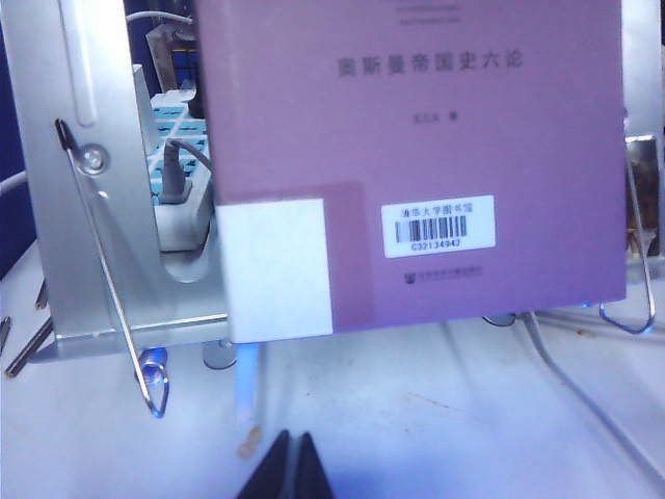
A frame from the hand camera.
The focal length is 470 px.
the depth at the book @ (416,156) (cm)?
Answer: I'd say 15.6 centimetres.
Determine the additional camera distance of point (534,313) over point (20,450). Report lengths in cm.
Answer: Estimated 6.4 centimetres.
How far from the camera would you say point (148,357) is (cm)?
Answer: Around 17.8 centimetres.
